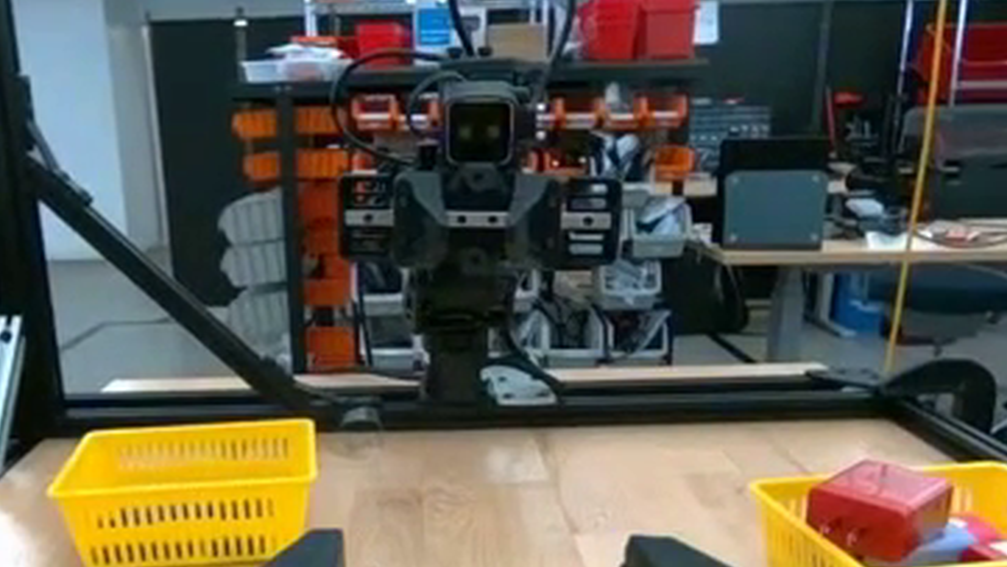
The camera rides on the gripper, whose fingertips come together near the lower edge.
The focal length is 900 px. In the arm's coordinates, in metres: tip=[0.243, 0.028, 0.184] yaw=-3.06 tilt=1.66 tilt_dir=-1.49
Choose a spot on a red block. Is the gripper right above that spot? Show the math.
Red block: pixel (880, 506)
Going straight down, the gripper lands: below the image
Offset right in the image: about 0.211 m
Offset up in the image: about 0.289 m
Image right, in the arm's axes = (cos(yaw), sin(yaw)) = (cos(-3.06), sin(-3.06)) = (-0.997, -0.082)
Image up, in the arm's axes = (-sin(yaw), cos(yaw)) = (0.082, -0.997)
Move = offset right * image right + offset up * image up = 0.211 * (-0.997, -0.082) + 0.289 * (0.082, -0.997) = (-0.187, -0.305) m
Target = tip + move = (0.243, 0.028) + (-0.187, -0.305) = (0.056, -0.277) m
Distance to move = sqrt((-0.187)^2 + (-0.305)^2) = 0.358 m
Lined up (within 0.02 m)? 0.358 >= 0.02, so no
